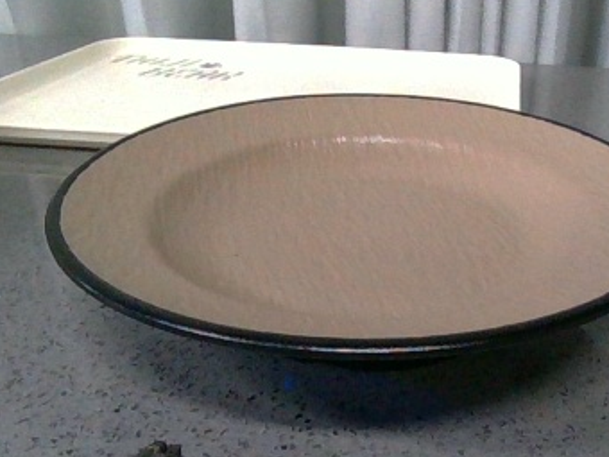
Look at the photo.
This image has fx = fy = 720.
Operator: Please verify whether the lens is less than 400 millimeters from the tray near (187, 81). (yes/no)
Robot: no
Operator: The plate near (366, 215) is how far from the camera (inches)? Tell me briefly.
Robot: In this image, the depth of the plate near (366, 215) is roughly 12.1 inches.
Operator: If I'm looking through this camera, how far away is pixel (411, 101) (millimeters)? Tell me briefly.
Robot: The camera is separated from pixel (411, 101) by 350 millimeters.
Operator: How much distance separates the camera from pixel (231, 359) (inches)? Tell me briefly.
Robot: The z-distance from the camera to pixel (231, 359) is 9.8 inches.
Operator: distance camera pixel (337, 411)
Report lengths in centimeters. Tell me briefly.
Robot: The distance from the camera to pixel (337, 411) is 22.0 centimeters.
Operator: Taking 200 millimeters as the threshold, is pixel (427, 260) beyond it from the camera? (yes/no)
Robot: yes
